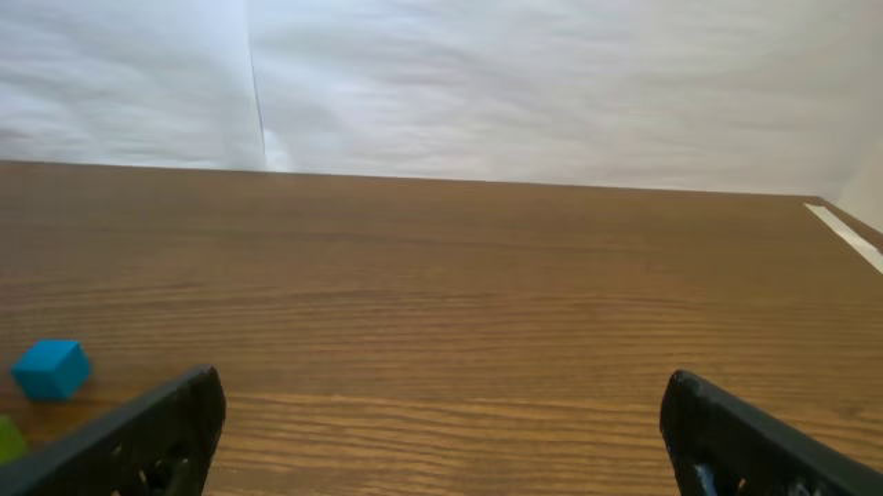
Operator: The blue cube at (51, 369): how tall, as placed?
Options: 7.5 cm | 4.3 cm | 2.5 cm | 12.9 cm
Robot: 2.5 cm
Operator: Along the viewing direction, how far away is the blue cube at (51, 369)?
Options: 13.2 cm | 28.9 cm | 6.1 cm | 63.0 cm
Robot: 28.9 cm
